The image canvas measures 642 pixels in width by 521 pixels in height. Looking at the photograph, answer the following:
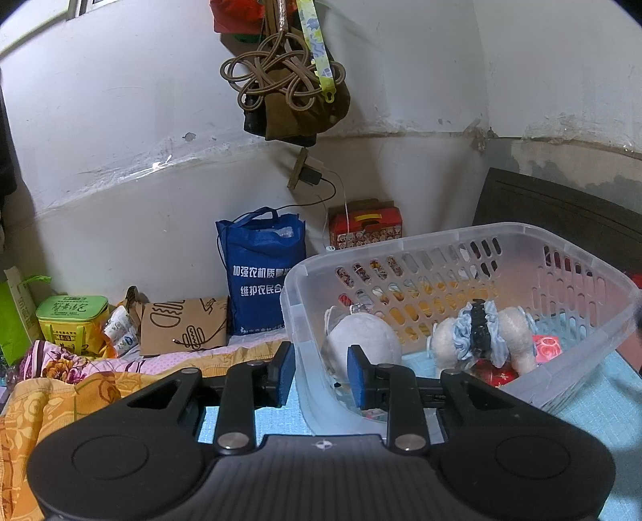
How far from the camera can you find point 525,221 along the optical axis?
92.8cm

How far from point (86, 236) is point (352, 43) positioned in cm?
110.9

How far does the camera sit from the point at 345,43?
76.7 centimetres

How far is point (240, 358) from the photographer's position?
819mm

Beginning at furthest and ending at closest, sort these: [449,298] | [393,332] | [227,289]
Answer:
[227,289], [449,298], [393,332]

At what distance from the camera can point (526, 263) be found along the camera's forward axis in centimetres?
28.4

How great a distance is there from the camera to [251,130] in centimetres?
65.6

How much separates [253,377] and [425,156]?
1150 mm

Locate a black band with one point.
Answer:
(482, 337)

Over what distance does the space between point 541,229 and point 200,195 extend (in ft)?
2.877

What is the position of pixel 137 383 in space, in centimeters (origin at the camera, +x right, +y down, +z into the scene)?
(-47.8, 25.6, 64.4)

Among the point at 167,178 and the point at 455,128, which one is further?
the point at 455,128

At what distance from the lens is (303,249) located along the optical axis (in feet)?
2.957

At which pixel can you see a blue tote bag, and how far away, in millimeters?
(261, 273), 861 millimeters

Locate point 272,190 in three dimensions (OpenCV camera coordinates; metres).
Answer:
(-0.154, -0.303, 0.916)

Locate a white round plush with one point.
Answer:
(361, 341)

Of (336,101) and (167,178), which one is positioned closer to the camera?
(336,101)

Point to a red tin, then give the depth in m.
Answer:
[365, 227], 1.022 m

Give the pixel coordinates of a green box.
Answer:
(72,317)

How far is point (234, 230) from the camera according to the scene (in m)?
0.849

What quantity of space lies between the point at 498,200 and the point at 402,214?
0.436 meters

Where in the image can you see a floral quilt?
[60,393]

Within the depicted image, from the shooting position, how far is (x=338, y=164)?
952 millimetres
